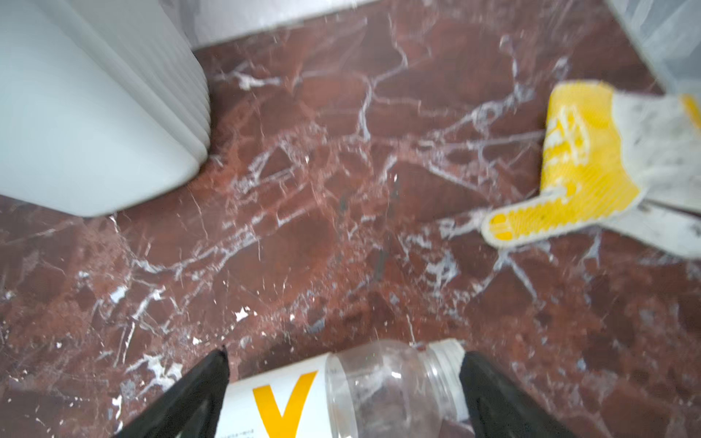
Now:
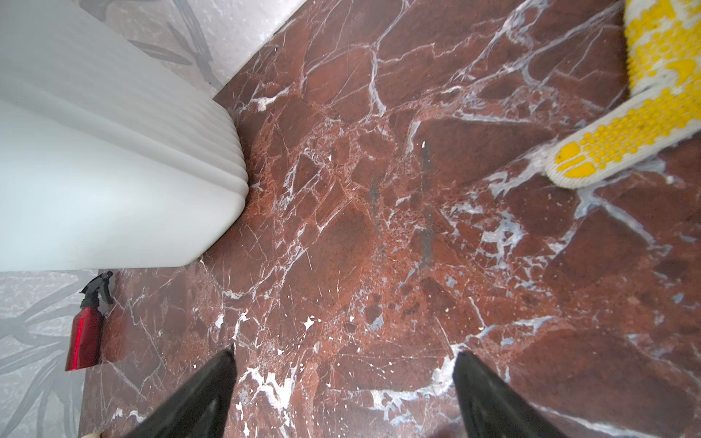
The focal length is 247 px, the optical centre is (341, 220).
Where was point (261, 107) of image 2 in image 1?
[243, 85]
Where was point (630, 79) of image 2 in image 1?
[541, 184]
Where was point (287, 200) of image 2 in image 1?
[250, 184]
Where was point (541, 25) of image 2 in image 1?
[495, 125]
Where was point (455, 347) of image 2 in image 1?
[386, 358]
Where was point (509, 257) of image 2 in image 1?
[444, 288]
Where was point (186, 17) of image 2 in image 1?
out of view
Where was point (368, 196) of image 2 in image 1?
[336, 206]
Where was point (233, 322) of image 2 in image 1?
[139, 298]
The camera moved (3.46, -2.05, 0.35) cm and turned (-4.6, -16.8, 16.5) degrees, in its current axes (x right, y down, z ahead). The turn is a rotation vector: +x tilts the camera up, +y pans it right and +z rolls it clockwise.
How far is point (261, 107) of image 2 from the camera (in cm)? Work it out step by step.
In image 1: (243, 85)
Lens distortion: small, but non-square pixels can throw off triangulation
Estimated depth ≈ 36.4 cm
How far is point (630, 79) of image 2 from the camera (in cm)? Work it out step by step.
In image 1: (541, 184)
Lens distortion: small, but non-square pixels can throw off triangulation
Estimated depth ≈ 14.6 cm
